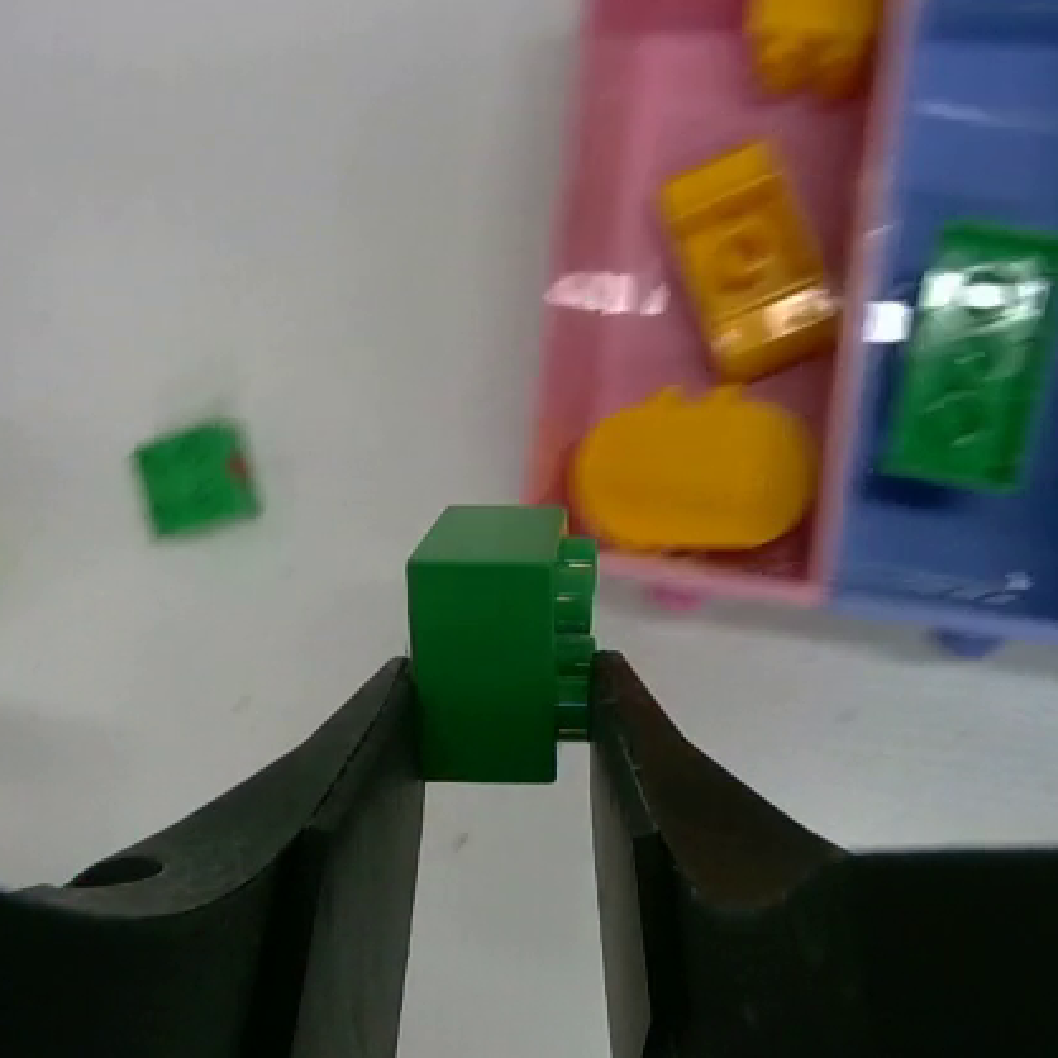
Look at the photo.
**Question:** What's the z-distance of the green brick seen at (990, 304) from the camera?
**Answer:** 24.5 cm

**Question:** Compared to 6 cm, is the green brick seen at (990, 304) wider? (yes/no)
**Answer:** no

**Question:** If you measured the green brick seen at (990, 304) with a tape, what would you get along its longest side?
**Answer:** 6.4 cm

